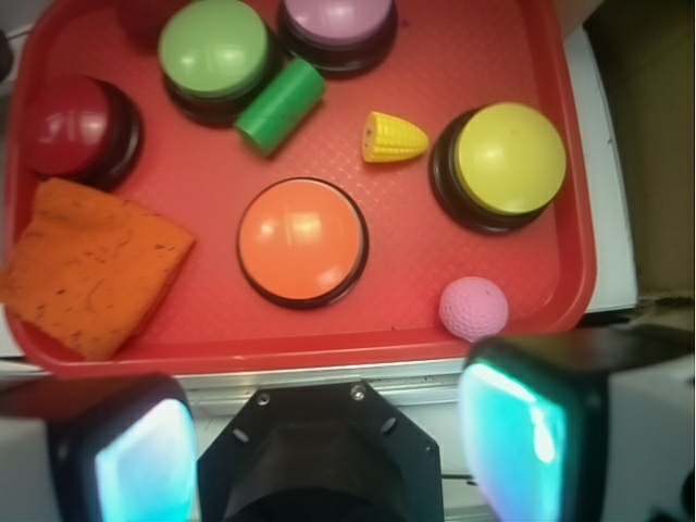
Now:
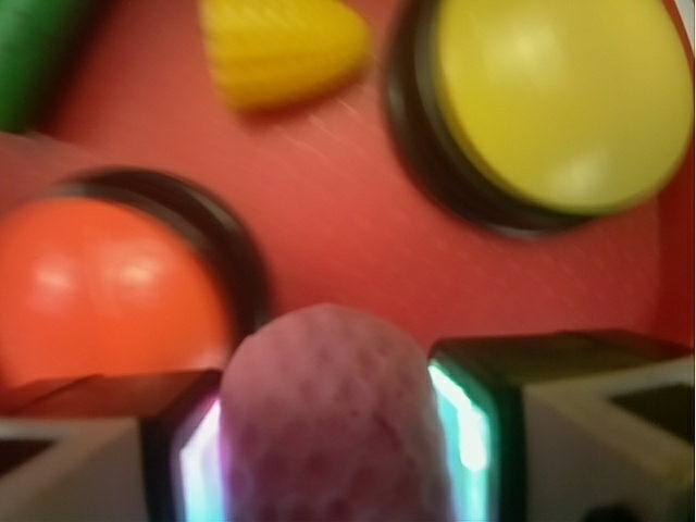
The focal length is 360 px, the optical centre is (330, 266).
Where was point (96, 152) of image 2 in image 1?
[294, 171]
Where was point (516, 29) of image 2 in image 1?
[486, 147]
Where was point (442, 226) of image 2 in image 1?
[452, 227]
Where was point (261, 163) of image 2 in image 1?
[373, 188]
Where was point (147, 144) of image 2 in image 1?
[320, 172]
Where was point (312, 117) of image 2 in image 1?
[398, 172]
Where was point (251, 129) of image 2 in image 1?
[370, 173]
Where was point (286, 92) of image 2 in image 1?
[395, 159]
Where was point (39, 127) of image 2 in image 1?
[267, 154]
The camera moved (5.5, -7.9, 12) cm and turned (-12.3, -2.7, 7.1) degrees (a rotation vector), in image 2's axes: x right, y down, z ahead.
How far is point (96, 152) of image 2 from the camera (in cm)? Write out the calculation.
Match in image 1: (294, 171)
Lens distortion: too large to triangulate
Estimated depth ≈ 11.8 cm
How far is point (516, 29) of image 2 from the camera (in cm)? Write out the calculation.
Match in image 1: (486, 147)
Lens distortion: too large to triangulate
Estimated depth ≈ 7.3 cm
